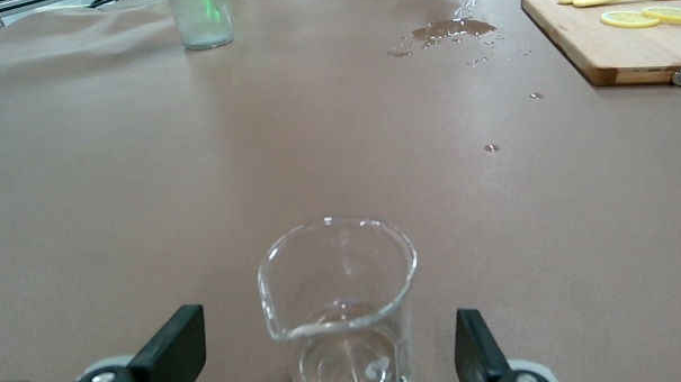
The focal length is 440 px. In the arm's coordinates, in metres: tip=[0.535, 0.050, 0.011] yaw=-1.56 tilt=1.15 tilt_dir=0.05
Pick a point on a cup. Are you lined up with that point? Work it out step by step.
Cup: pixel (335, 275)
Spot straight below the gripper: (338, 336)
Error right in the picture ≈ -0.004 m
Error up in the picture ≈ 0.039 m
Picture right, in the arm's axes = (cos(yaw), sin(yaw)) = (cos(-1.56), sin(-1.56)) = (0.011, -1.000)
Picture up, in the arm's axes = (-sin(yaw), cos(yaw)) = (1.000, 0.011)
Move = error right · picture right + error up · picture up = -0.004 · (0.011, -1.000) + 0.039 · (1.000, 0.011) = (0.039, 0.004) m
New position = tip + move = (0.535, 0.050) + (0.039, 0.004) = (0.574, 0.054) m
Distance to move = √(0.039² + 0.004²) = 0.039 m
Lined up (within 0.02 m)? 0.039 ≥ 0.02, so no
